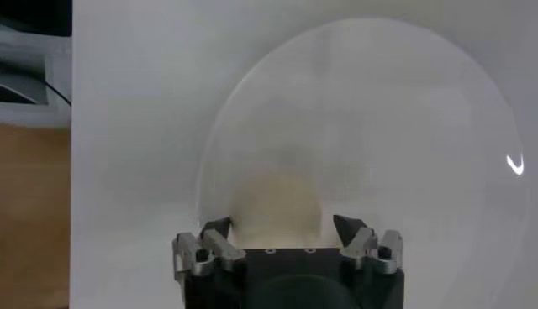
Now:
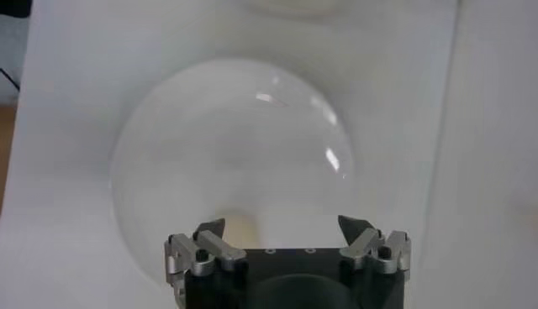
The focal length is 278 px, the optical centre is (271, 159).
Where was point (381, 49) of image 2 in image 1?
out of view
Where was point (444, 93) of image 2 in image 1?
out of view
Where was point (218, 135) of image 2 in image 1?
[331, 134]
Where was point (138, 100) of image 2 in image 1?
[218, 99]
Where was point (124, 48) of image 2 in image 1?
[192, 29]
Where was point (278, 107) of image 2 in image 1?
[408, 83]
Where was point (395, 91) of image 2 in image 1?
out of view
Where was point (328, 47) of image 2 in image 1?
out of view
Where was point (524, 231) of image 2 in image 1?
out of view
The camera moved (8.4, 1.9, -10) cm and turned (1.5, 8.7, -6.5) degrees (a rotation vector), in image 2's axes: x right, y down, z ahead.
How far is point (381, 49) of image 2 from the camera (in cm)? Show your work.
Same point in image 1: out of view, so can't triangulate
Depth by eye ≈ 42.9 cm
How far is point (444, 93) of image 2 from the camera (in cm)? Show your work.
Same point in image 1: out of view, so can't triangulate
Depth by eye ≈ 47.0 cm
